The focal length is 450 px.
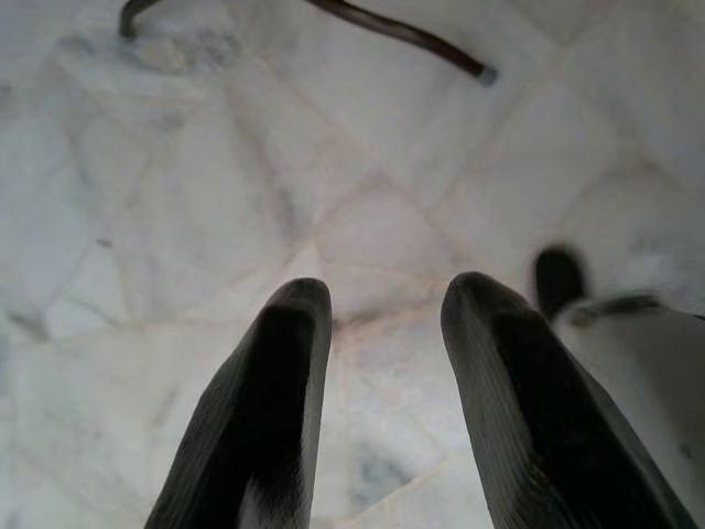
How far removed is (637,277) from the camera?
23.01 inches

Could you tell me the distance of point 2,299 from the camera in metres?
0.90

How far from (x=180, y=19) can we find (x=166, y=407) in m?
0.69

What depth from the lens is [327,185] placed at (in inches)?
27.39

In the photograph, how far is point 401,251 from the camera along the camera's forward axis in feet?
2.18

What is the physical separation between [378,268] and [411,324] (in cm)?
9.7

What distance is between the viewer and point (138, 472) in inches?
32.48

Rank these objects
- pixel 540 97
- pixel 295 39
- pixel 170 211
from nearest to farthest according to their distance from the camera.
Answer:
pixel 540 97, pixel 295 39, pixel 170 211

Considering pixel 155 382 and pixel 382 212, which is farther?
pixel 155 382

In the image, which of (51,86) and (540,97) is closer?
(540,97)

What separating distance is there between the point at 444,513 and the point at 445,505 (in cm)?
1.2

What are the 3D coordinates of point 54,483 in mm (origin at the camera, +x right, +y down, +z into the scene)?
(-589, 434, 872)

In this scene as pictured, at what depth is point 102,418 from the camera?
0.84 meters

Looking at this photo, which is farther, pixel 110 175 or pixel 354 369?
pixel 110 175

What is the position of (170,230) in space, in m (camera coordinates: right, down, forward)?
(-0.331, -0.055, 0.799)

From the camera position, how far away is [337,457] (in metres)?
0.70

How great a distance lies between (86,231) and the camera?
0.84 metres

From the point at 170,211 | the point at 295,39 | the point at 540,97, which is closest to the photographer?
the point at 540,97

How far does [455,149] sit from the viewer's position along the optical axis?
0.64 metres

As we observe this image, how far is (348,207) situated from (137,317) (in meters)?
0.45

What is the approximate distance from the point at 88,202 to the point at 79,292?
17.3 cm

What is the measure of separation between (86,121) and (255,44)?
14.65 inches

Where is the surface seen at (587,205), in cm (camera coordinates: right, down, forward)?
(31.1, -7.5, 59.9)
